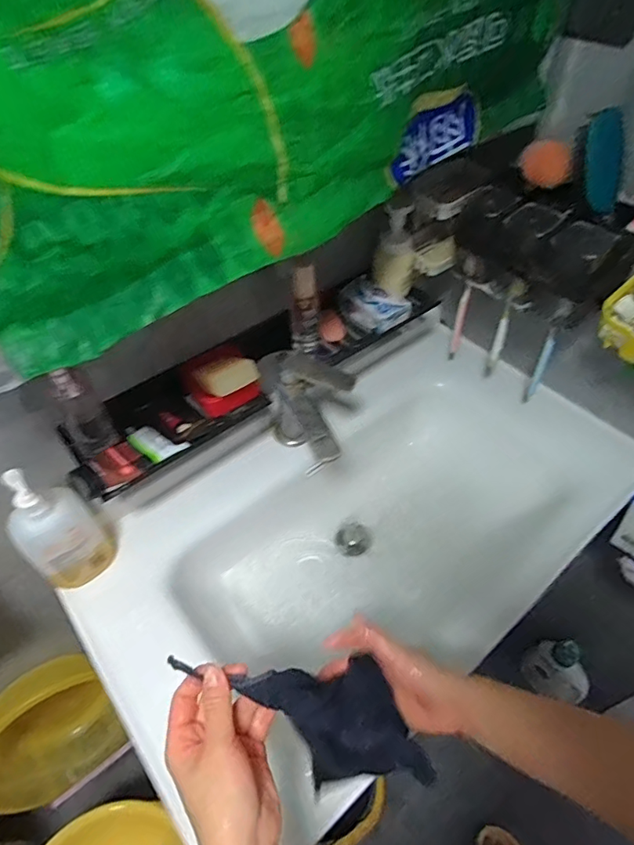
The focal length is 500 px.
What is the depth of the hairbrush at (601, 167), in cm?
57.5
